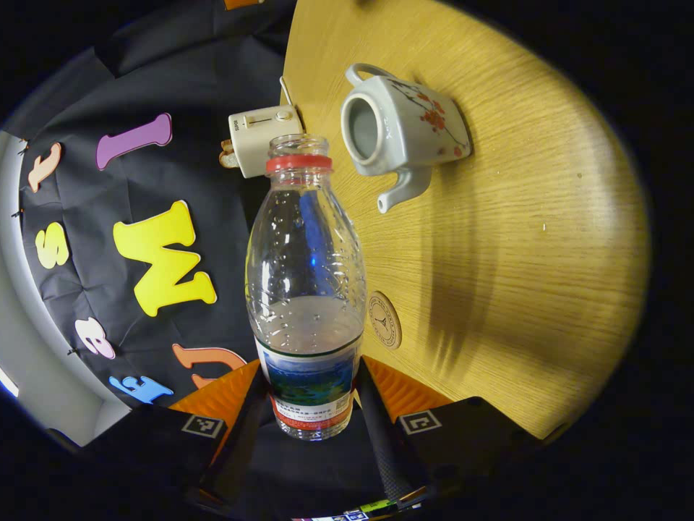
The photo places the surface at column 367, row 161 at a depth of 10.0 centimetres.
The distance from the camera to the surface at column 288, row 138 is 9.0 centimetres.
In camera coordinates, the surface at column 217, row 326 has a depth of 54.7 centimetres.
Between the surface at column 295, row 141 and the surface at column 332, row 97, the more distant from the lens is the surface at column 332, row 97.
